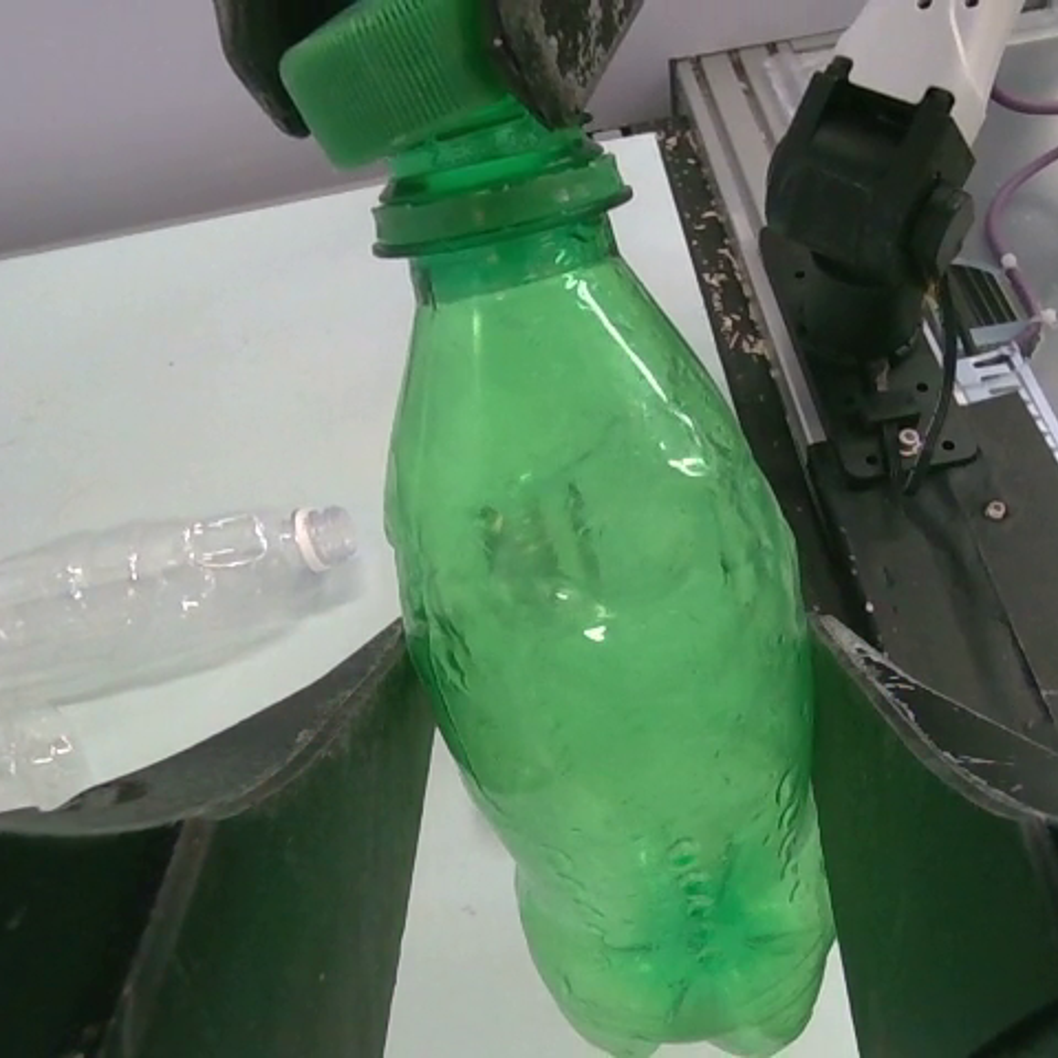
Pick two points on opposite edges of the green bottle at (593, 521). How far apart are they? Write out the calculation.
True span ≈ 5.2 cm
Opposite edges: (399, 565), (765, 484)
Span in the image = √((765 − 399)² + (565 − 484)²) = 375 px
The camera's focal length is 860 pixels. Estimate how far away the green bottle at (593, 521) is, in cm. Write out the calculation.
Distance from the camera = focal length × true span ÷ span in the image = 860 × 5.2 ÷ 375 = 11.9 cm
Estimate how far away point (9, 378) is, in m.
0.55
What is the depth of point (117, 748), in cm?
40.8
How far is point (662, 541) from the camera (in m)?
0.11
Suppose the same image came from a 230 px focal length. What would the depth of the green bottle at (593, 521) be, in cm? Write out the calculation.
Distance from the camera = focal length × true span ÷ span in the image = 230 × 5.2 ÷ 375 = 3.2 cm
